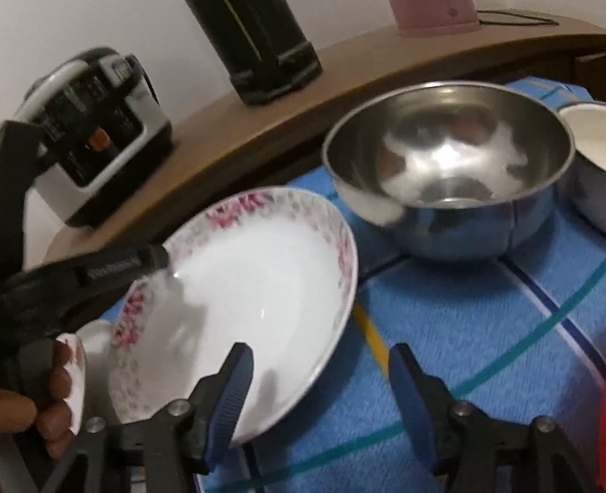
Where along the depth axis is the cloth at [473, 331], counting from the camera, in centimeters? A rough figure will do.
around 11 centimeters
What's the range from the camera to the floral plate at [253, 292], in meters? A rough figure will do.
around 0.18 meters
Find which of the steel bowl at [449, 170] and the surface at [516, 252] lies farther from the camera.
the steel bowl at [449, 170]
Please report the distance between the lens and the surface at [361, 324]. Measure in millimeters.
around 142 millimeters
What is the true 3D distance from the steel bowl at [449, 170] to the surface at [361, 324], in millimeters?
around 103 millimeters
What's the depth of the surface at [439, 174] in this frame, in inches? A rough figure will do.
around 6 inches
